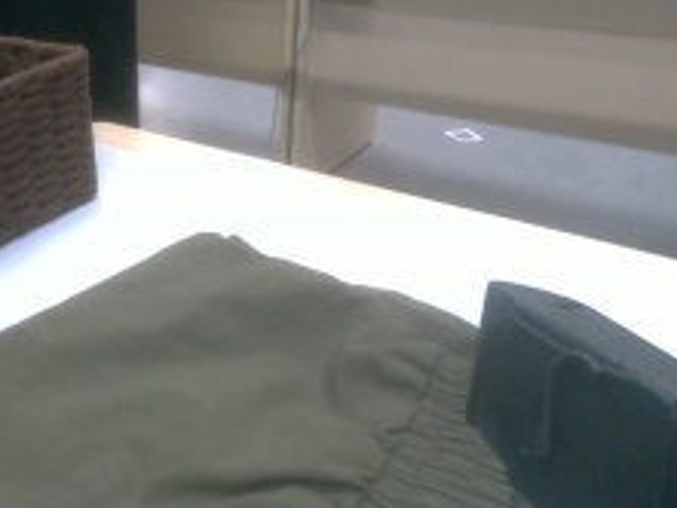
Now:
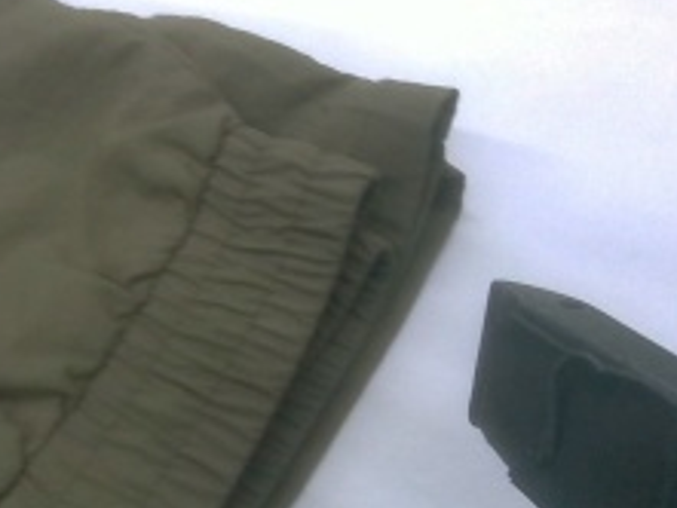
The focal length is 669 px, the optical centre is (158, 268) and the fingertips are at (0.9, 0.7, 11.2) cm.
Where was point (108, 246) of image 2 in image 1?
[363, 411]
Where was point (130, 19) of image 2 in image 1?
[346, 283]
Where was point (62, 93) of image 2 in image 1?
[306, 317]
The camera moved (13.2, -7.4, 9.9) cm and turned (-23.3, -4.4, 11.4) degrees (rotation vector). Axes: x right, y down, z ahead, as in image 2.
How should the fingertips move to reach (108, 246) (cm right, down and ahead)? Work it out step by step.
Same point in image 1: (363, 411)
Lens distortion: small
Without the rotation = (363, 411) rotated by (23.3, 4.4, -11.4) degrees = (421, 86)
Parallax in x = 421 - 108 = 313 px
Pixels from centre = 421 - 158 = 263 px
Depth = (focal length * move right - pixels from centre * move ahead) / parallax = (669 * 13.2 - 263 * 9.9) / 313 = (8830.8 - 2603.7) / 313 = 6227.1 / 313 = 19.9 cm
Right of the camera = (x - centre x) * depth / focal length = (108 - 158) * 19.9 / 669 = -1.5 cm
Down from the camera = (y - centre y) * depth / focal length = (246 - 268) * 19.9 / 669 = -0.7 cm
Offset = (right, down, depth) - fingertips = (-1.5, -0.7, 19.9) - (0.9, 0.7, 11.2) = (-2.4, -1.4, 8.7) cm
If I closed now, would that point be between the fingertips? no
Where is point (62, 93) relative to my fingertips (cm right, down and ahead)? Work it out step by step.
Same point in image 1: (306, 317)
Lens distortion: small
Without the rotation = (306, 317) rotated by (23.3, 4.4, -11.4) degrees = (352, -4)
Parallax in x = 352 - 62 = 290 px
Pixels from centre = 352 - 158 = 194 px
Depth = (focal length * move right - pixels from centre * move ahead) / parallax = (669 * 13.2 - 194 * 9.9) / 290 = (8830.8 - 1920.6) / 290 = 6910.2 / 290 = 23.8 cm
Right of the camera = (x - centre x) * depth / focal length = (62 - 158) * 23.8 / 669 = -3.4 cm
Down from the camera = (y - centre y) * depth / focal length = (93 - 268) * 23.8 / 669 = -6.2 cm
Offset = (right, down, depth) - fingertips = (-3.4, -6.2, 23.8) - (0.9, 0.7, 11.2) = (-4.3, -6.9, 12.6) cm
If I closed now, would that point be between the fingertips? no
